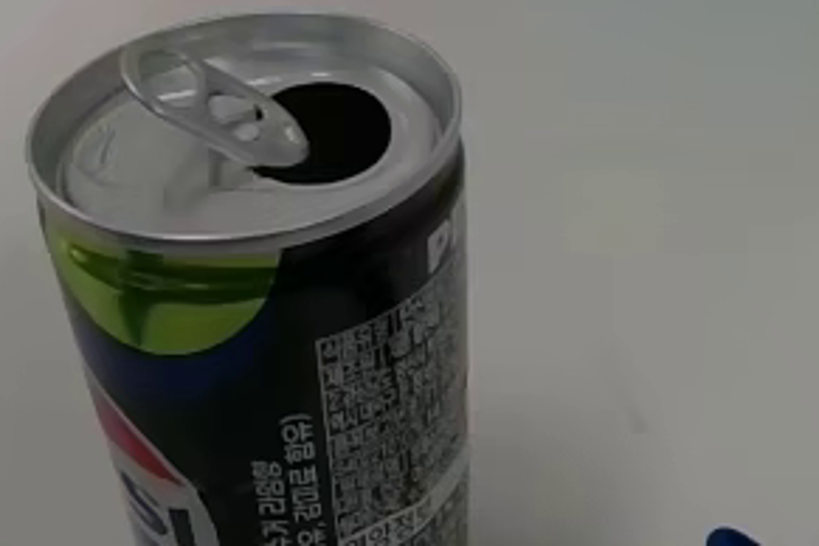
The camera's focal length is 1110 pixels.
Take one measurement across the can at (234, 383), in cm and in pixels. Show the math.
Actual span ≈ 5.0 cm
Edge pixels: (87, 390), (467, 373)
Apparent span = √((467 − 87)² + (390 − 373)²) = 380 px
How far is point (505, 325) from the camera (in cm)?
25.1
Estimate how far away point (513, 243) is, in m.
0.274
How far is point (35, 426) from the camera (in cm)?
24.2
